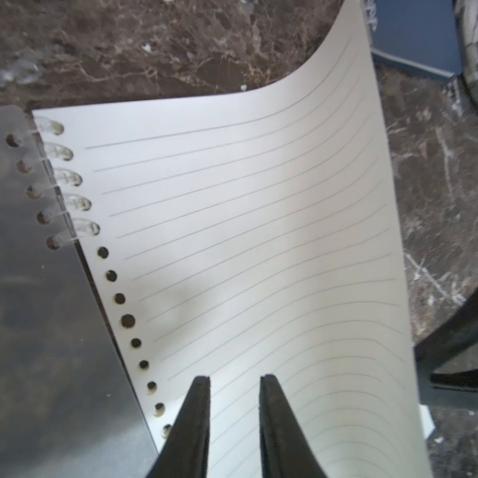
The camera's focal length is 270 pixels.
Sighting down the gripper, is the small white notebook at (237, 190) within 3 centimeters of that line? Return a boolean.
False
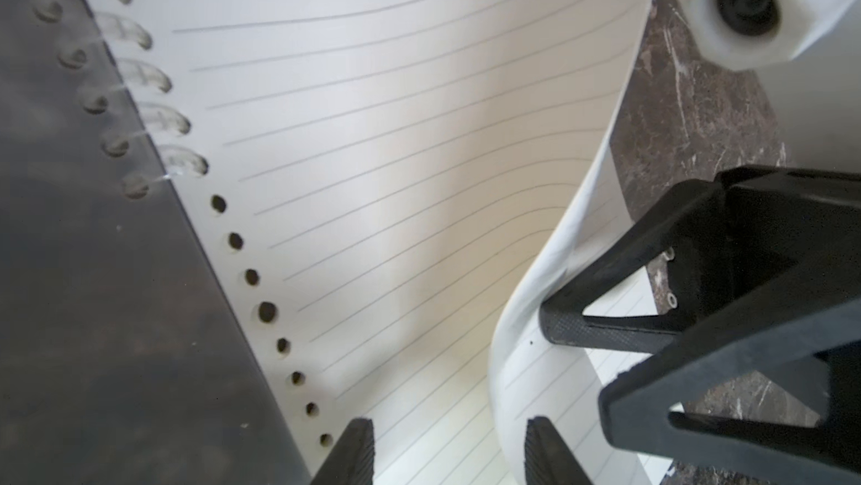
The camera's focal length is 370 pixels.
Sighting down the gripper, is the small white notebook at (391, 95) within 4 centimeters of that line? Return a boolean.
False
